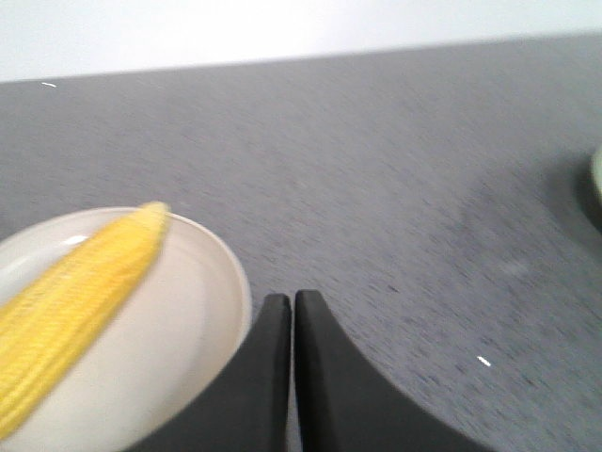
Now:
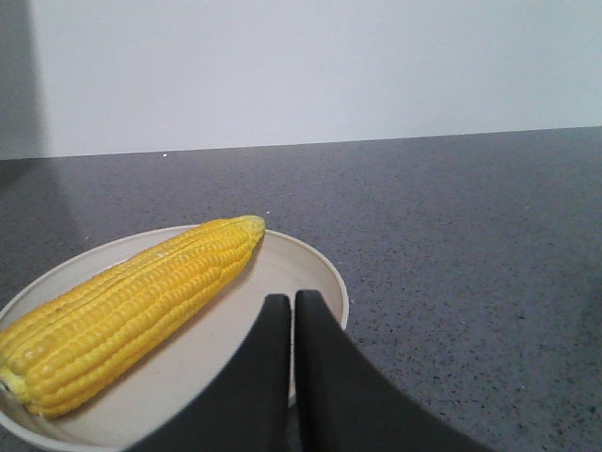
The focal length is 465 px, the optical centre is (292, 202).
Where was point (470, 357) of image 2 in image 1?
[349, 335]
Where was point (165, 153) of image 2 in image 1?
[46, 82]
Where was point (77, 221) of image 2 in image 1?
out of view
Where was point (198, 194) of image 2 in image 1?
[96, 146]
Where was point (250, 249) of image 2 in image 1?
[157, 239]
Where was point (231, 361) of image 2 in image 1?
on the gripper
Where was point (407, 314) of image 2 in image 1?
hidden
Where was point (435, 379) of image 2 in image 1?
hidden
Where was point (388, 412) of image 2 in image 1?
on the gripper
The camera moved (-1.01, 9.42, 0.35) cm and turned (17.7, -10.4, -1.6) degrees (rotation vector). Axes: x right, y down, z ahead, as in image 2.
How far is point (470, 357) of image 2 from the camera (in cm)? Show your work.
Match in image 1: (349, 335)
Lens distortion: small
Without the rotation = (349, 335) rotated by (-17.7, 10.4, 1.6) degrees = (448, 526)
Disparity in y = 526 - 357 = 169 px
Pixels from centre = 526 - 202 = 324 px
Depth = (focal length * move down - pixels from centre * move ahead) / disparity = (465 * 9.42 - 324 * 0.35) / 169 = (4380.3 - 113.4) / 169 = 4266.9 / 169 = 25.2 cm
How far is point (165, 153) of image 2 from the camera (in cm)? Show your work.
Match in image 1: (46, 82)
Lens distortion: small
Without the rotation = (46, 82) rotated by (-17.7, 10.4, 1.6) degrees = (153, 227)
Disparity in y = 227 - 153 = 74 px
Pixels from centre = 227 - 202 = 25 px
Depth = (focal length * move down - pixels from centre * move ahead) / disparity = (465 * 9.42 - 25 * 0.35) / 74 = (4380.3 - 8.75) / 74 = 4371.55 / 74 = 59.1 cm
